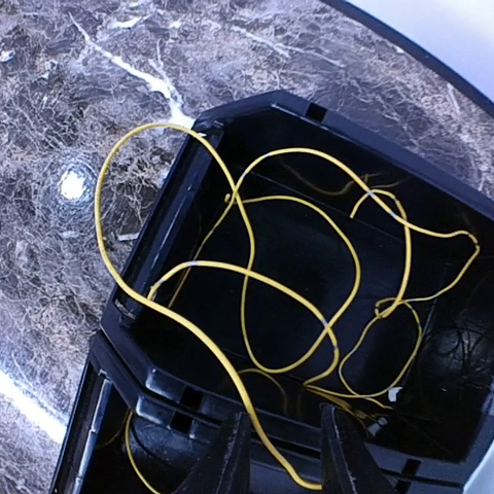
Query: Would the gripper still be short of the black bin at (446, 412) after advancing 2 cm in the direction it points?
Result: yes
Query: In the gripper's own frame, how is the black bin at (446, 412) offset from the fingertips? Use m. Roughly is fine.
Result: It's 0.08 m to the right, 0.05 m down and 0.04 m forward in the gripper's frame.
